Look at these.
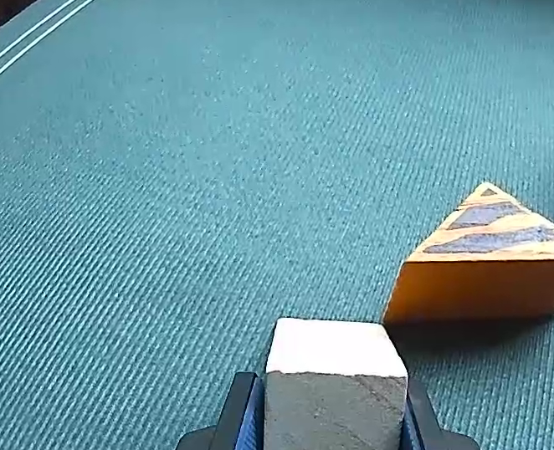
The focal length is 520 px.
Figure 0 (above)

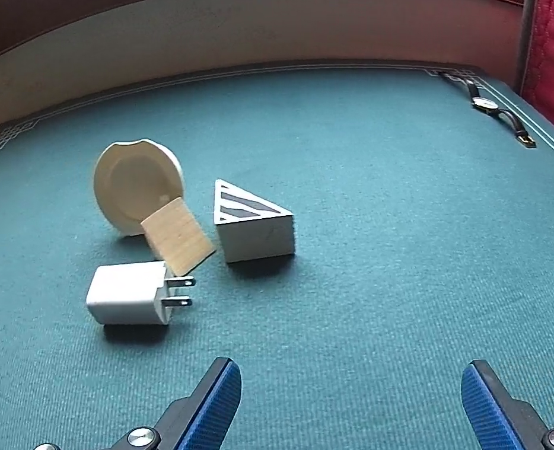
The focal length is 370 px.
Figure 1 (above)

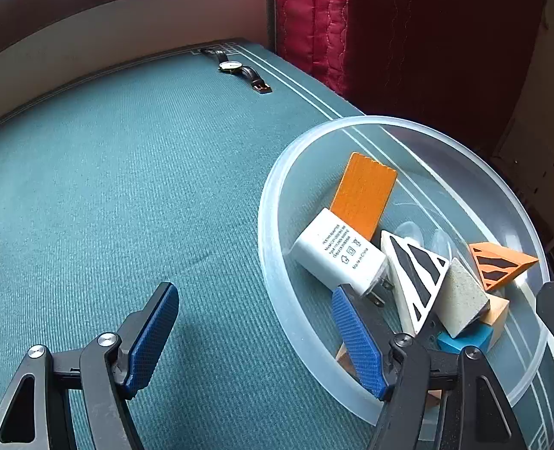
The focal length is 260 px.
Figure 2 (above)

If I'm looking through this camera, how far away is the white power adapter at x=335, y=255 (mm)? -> The depth is 126 millimeters.
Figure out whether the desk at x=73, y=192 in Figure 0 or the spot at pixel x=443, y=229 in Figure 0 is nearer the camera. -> The spot at pixel x=443, y=229 in Figure 0 is the nearer one.
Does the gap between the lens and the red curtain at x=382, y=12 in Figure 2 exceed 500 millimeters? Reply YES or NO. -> NO
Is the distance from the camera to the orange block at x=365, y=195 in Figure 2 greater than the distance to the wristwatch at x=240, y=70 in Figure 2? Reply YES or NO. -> NO
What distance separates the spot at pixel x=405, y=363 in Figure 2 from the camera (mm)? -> 66 millimeters from the camera.
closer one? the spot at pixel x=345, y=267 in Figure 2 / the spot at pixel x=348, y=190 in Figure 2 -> That's the spot at pixel x=345, y=267 in Figure 2.
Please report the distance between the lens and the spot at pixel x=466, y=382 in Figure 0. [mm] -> It's about 131 millimeters away.
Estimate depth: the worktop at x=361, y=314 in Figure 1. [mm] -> About 177 millimeters.
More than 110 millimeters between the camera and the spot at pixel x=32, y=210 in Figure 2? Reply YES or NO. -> YES
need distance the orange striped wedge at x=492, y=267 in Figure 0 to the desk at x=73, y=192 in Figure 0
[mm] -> Estimated: 144 millimeters.
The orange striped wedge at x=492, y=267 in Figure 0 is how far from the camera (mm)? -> The camera is 123 millimeters from the orange striped wedge at x=492, y=267 in Figure 0.
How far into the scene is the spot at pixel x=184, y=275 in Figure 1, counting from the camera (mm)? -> Estimated at 206 millimeters.
